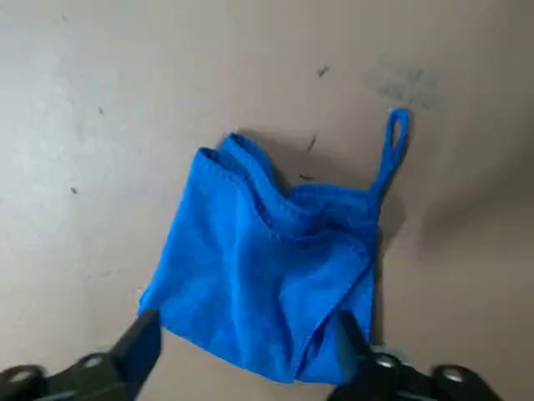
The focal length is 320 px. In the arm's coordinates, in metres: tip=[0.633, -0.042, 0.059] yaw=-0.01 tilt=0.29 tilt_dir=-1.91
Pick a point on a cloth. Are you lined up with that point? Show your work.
Cloth: at (260, 262)
Spot straight below the gripper: (259, 270)
Error right in the image ≈ 0.001 m
Error up in the image ≈ 0.006 m
Image right, in the arm's axes = (cos(yaw), sin(yaw)) = (cos(-0.01), sin(-0.01)) = (1.000, -0.010)
Image up, in the arm's axes = (-sin(yaw), cos(yaw)) = (0.010, 1.000)
Move = error right × image right + error up × image up = 0.001 × (1.000, -0.010) + 0.006 × (0.010, 1.000) = (0.001, 0.006) m
New position = tip + move = (0.633, -0.042) + (0.001, 0.006) = (0.634, -0.036) m
Length of the move = √(0.001² + 0.006²) = 0.006 m
Lined up (within 0.02 m)? 0.006 < 0.02, so yes
